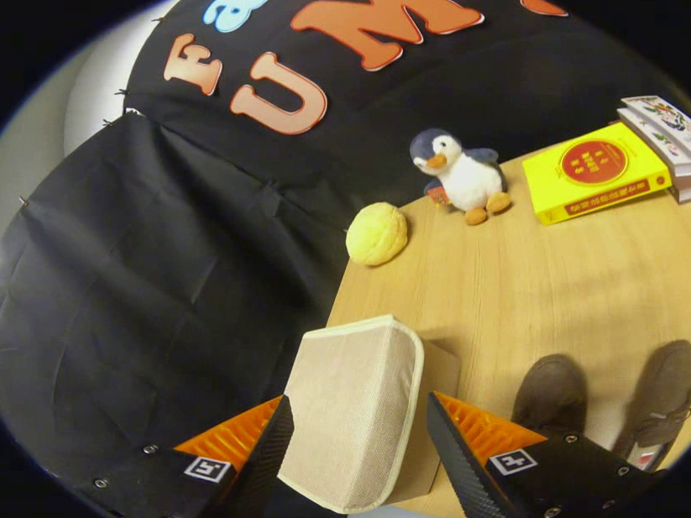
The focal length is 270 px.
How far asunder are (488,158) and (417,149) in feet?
0.451

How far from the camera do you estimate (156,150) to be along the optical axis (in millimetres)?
857

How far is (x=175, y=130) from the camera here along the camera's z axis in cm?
87.9

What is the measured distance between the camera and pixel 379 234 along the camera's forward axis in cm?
62.4

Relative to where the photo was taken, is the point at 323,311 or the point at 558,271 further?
the point at 323,311

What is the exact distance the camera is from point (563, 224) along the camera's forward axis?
13.65 inches

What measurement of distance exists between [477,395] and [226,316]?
0.804m

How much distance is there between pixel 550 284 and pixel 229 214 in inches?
39.91

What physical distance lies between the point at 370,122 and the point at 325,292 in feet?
2.428

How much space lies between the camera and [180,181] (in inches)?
35.35

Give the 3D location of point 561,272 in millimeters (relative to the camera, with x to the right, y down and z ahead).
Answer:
(314, 12, 313)

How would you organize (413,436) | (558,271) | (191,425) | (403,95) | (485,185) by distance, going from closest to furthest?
(413,436) → (558,271) → (485,185) → (403,95) → (191,425)

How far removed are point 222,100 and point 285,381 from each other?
1147mm

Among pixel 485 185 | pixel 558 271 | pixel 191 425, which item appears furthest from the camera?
pixel 191 425

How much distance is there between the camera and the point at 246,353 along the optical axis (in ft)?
2.762

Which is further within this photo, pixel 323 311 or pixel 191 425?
pixel 323 311

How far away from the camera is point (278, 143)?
85.6 cm

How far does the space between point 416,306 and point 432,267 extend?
0.333 feet

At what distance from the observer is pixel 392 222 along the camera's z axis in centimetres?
62.3

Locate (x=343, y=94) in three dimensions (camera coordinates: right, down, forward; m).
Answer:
(-0.009, -0.505, 0.608)

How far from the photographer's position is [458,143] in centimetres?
46.8

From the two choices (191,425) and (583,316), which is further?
(191,425)

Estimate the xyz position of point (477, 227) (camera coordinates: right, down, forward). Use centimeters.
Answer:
(26.3, -7.7, 50.8)
